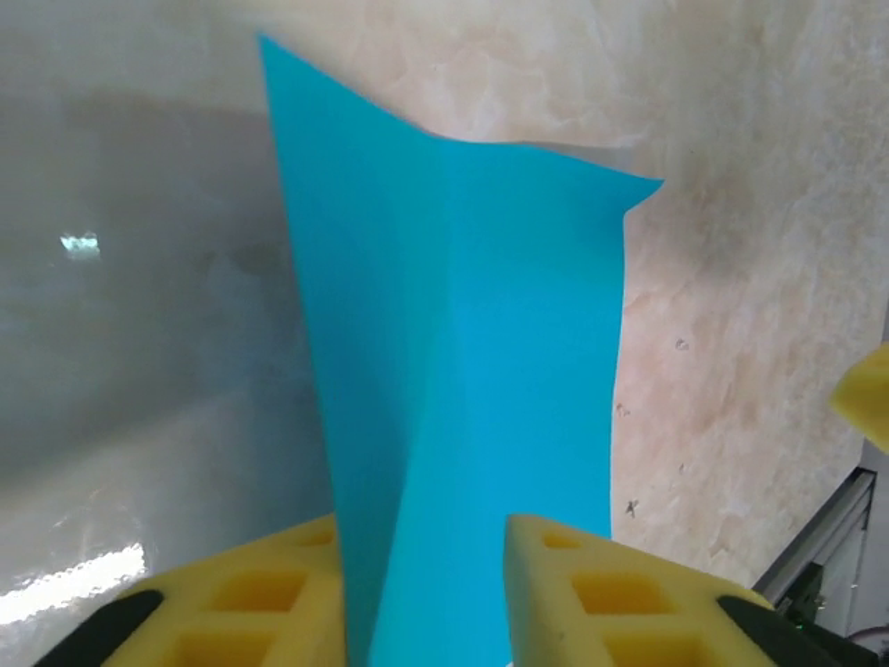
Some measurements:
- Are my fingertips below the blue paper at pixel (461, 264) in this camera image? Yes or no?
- Yes.
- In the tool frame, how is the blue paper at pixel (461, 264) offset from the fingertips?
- 0.006 m right; 0.023 m up; 0.077 m forward.
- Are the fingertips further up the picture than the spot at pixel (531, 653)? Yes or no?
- Yes.
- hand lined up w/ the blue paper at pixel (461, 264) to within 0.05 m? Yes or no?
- Yes.
